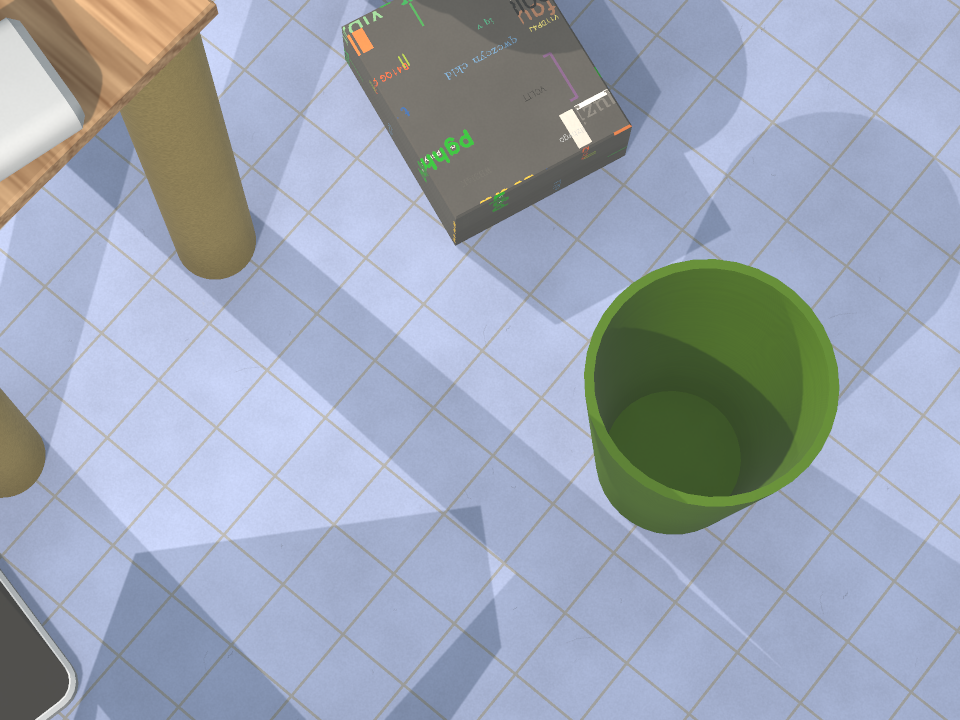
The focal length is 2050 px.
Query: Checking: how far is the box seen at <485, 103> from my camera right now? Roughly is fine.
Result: Close to 29 inches.
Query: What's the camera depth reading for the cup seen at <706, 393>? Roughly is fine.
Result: The camera is 29 inches from the cup seen at <706, 393>.
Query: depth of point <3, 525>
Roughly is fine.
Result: It's 28 inches away.
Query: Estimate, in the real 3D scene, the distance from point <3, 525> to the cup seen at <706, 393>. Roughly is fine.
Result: approx 10 inches
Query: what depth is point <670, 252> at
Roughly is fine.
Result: The camera is 30 inches from point <670, 252>.
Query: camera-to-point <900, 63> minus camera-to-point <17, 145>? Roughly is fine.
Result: by 10 inches
